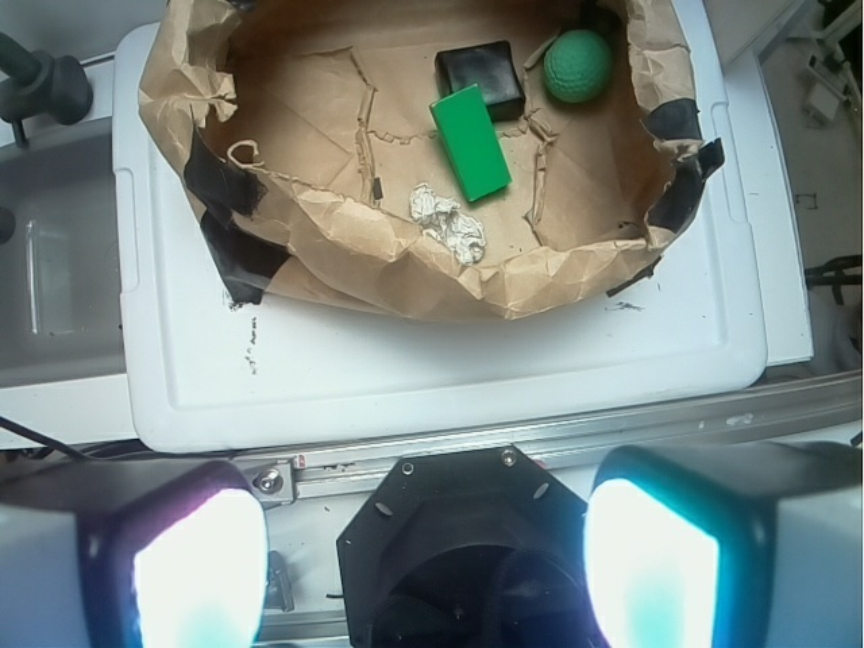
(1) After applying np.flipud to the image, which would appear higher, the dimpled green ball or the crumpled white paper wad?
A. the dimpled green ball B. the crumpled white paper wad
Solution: B. the crumpled white paper wad
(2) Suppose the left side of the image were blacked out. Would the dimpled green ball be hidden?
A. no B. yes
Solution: A. no
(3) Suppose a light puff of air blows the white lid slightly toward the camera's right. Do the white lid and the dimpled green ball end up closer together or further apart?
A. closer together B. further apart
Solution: A. closer together
